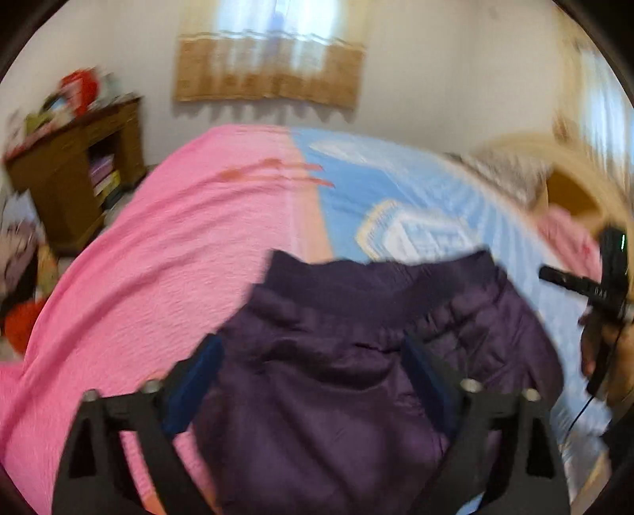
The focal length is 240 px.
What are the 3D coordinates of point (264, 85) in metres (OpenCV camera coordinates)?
(-0.333, -1.351, 1.387)

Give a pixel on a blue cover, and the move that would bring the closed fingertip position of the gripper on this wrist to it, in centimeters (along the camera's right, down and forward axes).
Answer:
(416, 190), offset (31.4, -26.9, 50.8)

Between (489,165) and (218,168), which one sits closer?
(218,168)

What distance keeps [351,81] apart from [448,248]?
175.0cm

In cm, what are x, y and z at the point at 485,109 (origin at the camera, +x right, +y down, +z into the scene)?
(139.5, -127.9, 122.5)

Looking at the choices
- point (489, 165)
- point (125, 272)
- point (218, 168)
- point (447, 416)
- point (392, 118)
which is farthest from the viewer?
point (392, 118)

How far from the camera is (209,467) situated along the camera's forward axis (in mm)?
128

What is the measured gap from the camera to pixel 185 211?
35.1cm

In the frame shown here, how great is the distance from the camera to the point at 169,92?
1.26m

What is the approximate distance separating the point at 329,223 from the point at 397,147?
1021 mm

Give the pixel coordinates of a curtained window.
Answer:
[274,59]

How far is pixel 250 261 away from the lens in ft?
0.98

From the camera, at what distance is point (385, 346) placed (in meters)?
0.22

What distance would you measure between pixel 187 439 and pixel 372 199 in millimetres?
533

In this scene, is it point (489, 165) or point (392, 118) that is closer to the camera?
point (489, 165)

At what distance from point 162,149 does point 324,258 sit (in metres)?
2.02

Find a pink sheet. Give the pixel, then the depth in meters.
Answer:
(166, 238), 0.292 meters

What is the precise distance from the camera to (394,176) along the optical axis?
2.252 ft

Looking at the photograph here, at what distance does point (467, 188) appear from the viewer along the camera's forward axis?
81.4 centimetres

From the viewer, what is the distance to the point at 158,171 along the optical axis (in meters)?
0.48

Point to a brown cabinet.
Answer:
[79, 170]
